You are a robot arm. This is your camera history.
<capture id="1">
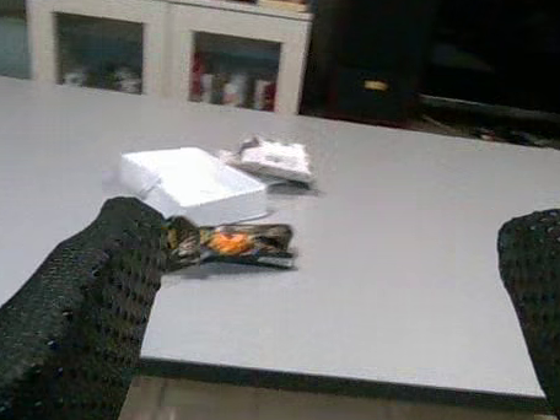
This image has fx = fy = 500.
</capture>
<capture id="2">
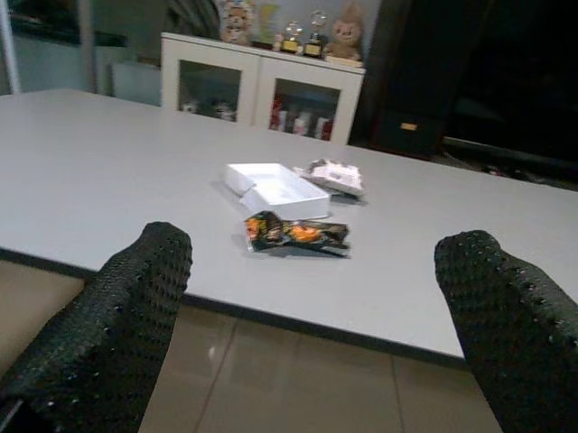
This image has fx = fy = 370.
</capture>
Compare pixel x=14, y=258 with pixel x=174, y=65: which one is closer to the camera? Pixel x=14, y=258
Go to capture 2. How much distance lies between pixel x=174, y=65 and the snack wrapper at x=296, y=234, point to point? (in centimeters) About 108.4 centimeters
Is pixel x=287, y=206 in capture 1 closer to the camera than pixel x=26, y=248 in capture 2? No
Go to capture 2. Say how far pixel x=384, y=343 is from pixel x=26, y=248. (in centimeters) About 33.9 centimeters
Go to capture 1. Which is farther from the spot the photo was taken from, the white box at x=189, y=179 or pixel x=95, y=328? The white box at x=189, y=179
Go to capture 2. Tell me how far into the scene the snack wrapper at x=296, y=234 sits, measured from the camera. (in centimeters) About 40.1 centimeters
